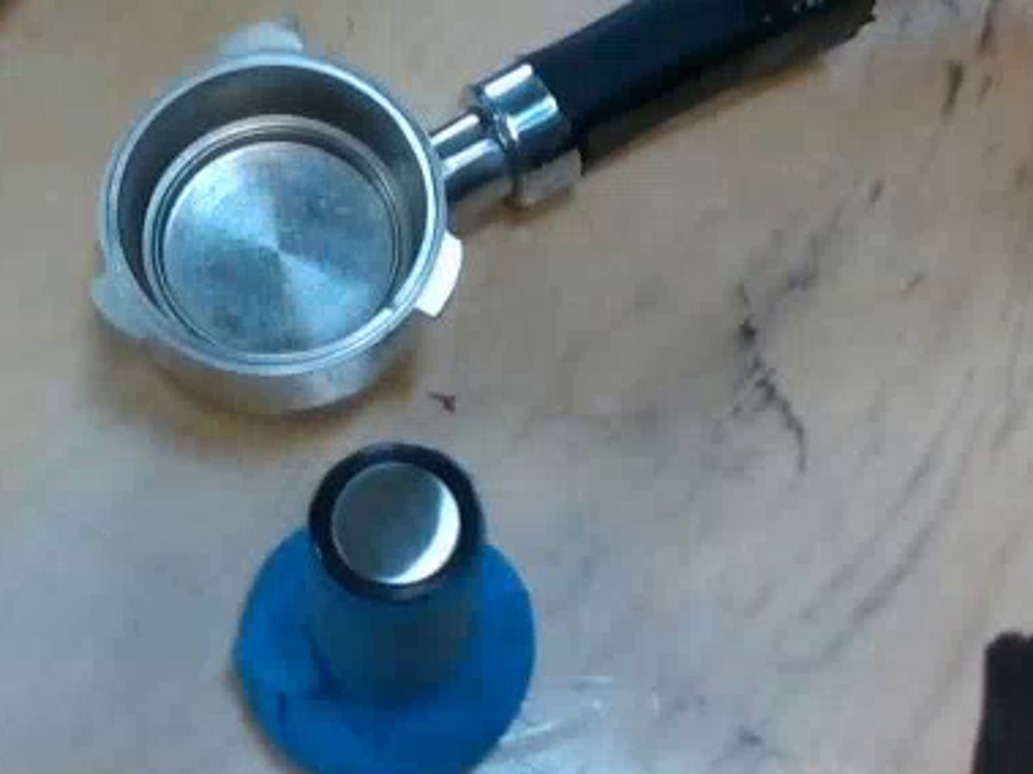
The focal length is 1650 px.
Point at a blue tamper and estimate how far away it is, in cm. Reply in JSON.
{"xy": [388, 630], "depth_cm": 22.9}
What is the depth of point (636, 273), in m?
0.320
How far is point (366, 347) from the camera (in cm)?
28.3
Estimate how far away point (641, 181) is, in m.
0.328
